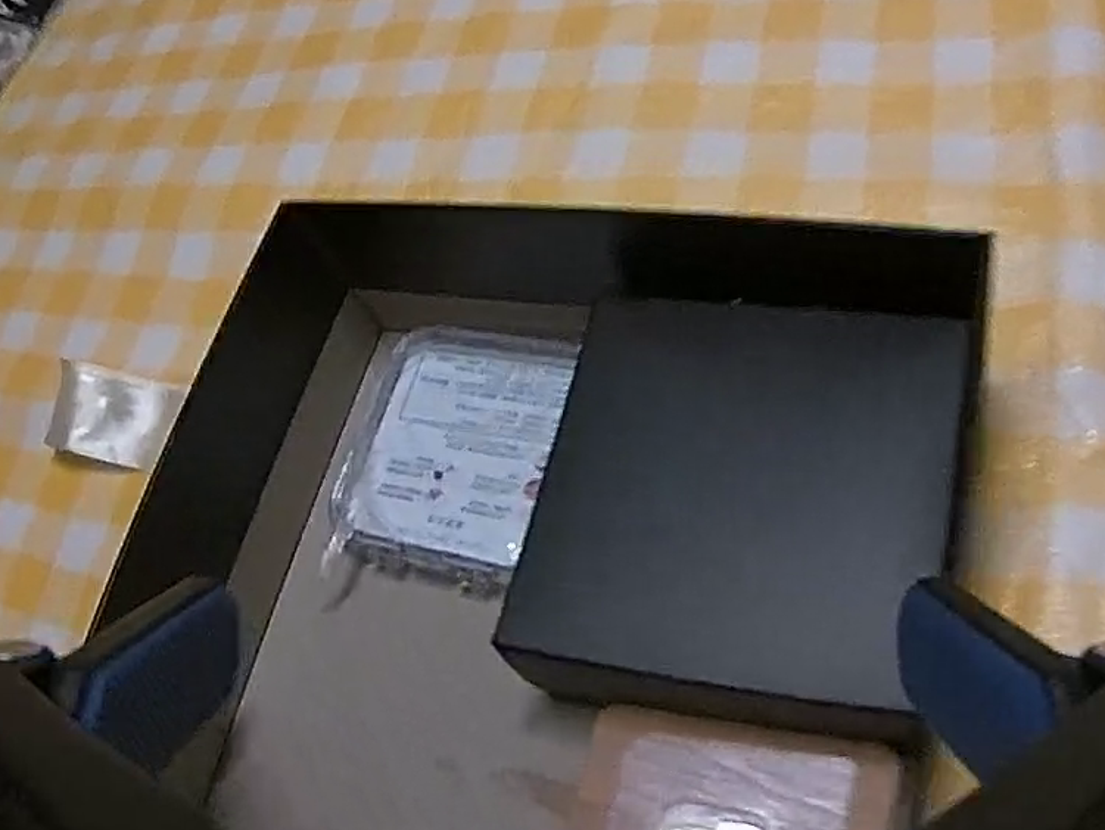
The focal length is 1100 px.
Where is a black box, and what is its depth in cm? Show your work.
Location: (755, 476)
Opposite edges: (544, 480), (949, 535)
Size in the image = √((949 − 544)² + (535 − 480)²) = 409 px
True size ≈ 9.6 cm
Depth = focal length × true size / size in the image = 1100 × 9.6 / 409 = 25.8 cm
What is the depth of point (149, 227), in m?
0.41
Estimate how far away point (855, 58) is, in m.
0.35
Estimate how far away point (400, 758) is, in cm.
27.6
